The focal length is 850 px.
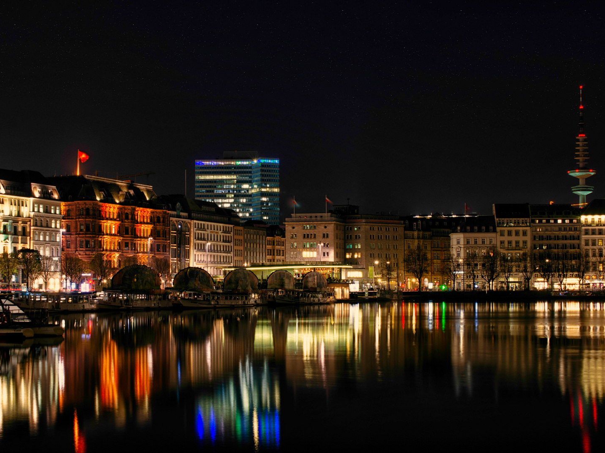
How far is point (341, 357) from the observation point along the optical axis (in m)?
51.4

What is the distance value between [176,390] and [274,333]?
33.4m

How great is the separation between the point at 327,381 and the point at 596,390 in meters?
12.5

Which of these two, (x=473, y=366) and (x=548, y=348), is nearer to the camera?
(x=473, y=366)

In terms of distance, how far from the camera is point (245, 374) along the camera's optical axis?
43349mm

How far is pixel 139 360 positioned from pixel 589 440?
94.4 feet

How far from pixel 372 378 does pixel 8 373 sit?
61.9 ft

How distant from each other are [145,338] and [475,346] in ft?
82.6

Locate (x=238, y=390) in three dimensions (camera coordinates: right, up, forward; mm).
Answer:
(-2885, -7408, 38068)

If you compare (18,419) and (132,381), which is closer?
(18,419)

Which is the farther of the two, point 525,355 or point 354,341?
point 354,341

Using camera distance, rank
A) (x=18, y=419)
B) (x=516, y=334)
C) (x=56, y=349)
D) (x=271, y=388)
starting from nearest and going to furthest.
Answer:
(x=18, y=419) < (x=271, y=388) < (x=56, y=349) < (x=516, y=334)

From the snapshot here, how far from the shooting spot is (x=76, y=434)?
29.4 metres

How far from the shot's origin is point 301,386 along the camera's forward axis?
3941 cm

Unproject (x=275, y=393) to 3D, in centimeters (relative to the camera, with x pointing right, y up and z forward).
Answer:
(-118, -739, 3731)

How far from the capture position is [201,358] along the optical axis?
51.0 metres

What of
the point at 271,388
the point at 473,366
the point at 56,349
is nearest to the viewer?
the point at 271,388

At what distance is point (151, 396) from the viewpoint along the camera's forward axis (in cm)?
3679

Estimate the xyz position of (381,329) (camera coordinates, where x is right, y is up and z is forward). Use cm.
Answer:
(721, -940, 7699)

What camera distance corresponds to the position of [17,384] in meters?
40.3

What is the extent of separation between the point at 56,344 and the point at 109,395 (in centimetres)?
2489

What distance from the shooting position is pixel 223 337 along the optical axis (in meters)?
67.3

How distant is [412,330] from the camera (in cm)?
7561
